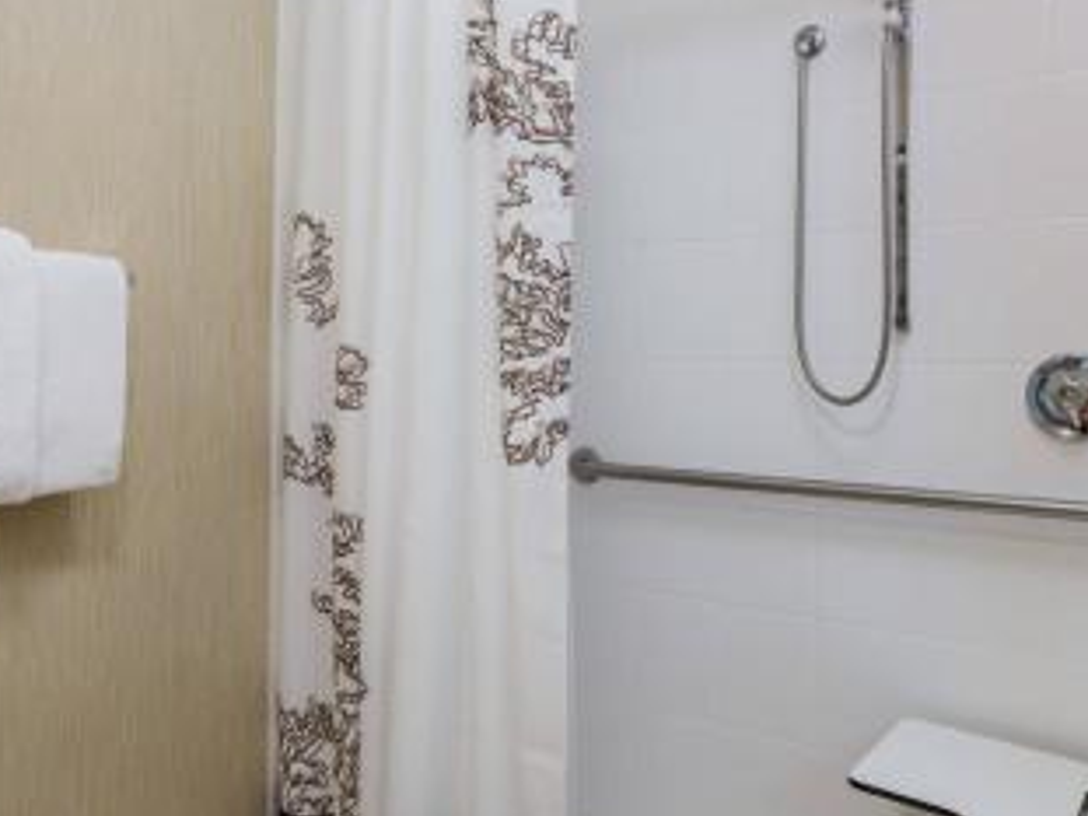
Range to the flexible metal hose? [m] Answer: 1.78
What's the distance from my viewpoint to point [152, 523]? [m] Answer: 1.87
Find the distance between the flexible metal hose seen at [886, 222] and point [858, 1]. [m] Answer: 0.38
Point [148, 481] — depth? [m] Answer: 1.86
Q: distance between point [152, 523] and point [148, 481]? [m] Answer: 0.07
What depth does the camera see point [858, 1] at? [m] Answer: 1.82
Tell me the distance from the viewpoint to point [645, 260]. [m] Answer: 2.08
